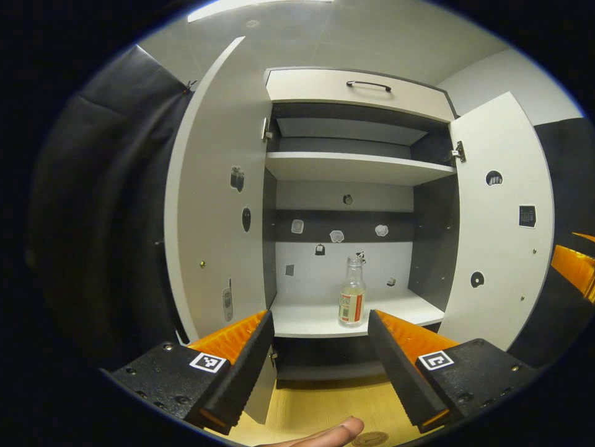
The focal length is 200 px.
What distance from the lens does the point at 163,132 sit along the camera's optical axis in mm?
574

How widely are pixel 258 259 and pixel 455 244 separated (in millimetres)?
464

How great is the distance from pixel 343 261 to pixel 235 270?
1.518 feet

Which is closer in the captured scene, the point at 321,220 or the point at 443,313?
the point at 443,313

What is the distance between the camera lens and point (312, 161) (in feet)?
1.42

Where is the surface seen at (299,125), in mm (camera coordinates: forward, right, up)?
(527, -1, 333)

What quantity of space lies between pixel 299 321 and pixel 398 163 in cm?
49.8

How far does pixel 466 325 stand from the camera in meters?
0.26

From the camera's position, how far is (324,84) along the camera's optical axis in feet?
1.21

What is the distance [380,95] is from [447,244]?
1.543 feet

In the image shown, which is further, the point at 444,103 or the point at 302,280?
the point at 302,280

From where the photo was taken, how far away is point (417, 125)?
411 mm

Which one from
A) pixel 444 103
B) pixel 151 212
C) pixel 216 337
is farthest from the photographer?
pixel 151 212

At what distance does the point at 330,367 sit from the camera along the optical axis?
43.5cm

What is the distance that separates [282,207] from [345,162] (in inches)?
11.71

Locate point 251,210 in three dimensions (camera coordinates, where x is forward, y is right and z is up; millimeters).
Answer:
(326, -77, 25)

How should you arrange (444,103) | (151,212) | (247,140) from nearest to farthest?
(247,140) → (444,103) → (151,212)

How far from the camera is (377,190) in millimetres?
636

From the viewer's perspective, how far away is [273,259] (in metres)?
0.62

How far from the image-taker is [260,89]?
288 millimetres

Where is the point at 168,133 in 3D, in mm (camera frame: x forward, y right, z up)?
(598, -534, 410)

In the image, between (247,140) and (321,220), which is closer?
(247,140)

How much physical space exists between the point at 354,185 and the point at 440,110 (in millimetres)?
403
